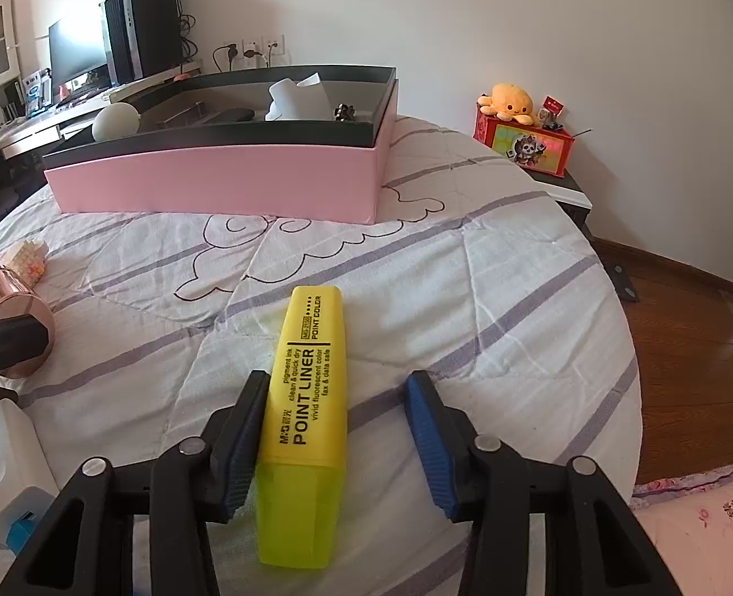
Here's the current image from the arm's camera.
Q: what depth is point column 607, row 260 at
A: It's about 1351 millimetres away.
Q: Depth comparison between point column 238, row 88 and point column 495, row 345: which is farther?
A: Point column 238, row 88 is the more distant one.
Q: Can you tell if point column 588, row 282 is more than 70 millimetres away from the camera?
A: yes
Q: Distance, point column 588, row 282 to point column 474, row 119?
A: I'd say 1220 millimetres.
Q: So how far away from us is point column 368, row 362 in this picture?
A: 125 millimetres or so.
